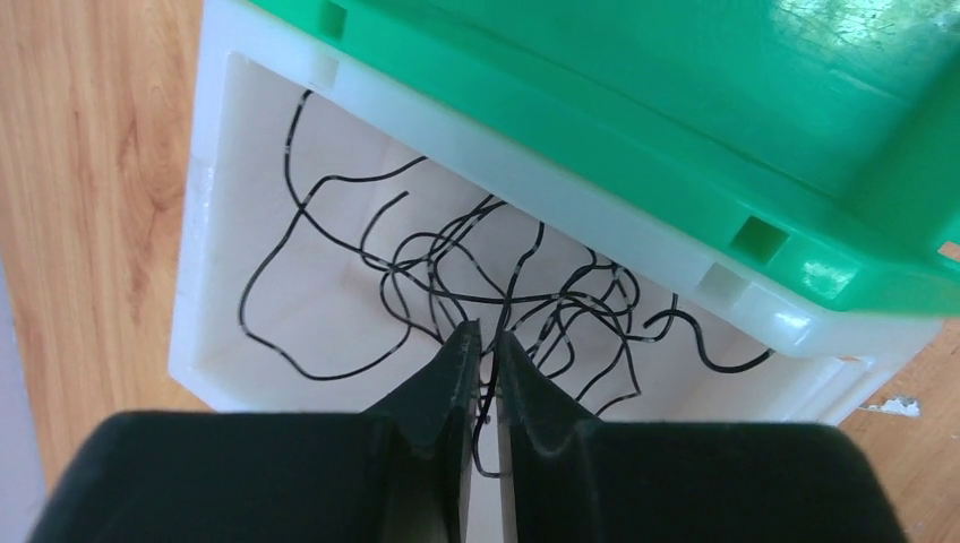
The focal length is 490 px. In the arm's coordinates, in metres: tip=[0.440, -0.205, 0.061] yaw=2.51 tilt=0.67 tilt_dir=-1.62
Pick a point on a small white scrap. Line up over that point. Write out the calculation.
Small white scrap: pixel (901, 406)
Going straight down, the gripper lands at: (526, 299)
Offset right in the image ≈ 0.121 m
Offset up in the image ≈ -0.020 m
Image right, in the arm's axes = (cos(yaw), sin(yaw)) = (cos(2.51), sin(2.51)) = (-0.807, 0.590)
Image up, in the arm's axes = (-sin(yaw), cos(yaw)) = (-0.590, -0.807)
Move = offset right · image right + offset up · image up = 0.121 · (-0.807, 0.590) + (-0.020) · (-0.590, -0.807) = (-0.086, 0.088) m
Goal = tip + move = (0.440, -0.205) + (-0.086, 0.088) = (0.354, -0.117) m
Distance to move = √((-0.086)² + 0.088²) = 0.123 m
Lined up before the move (within 0.02 m)? 0.123 ≥ 0.02, so no
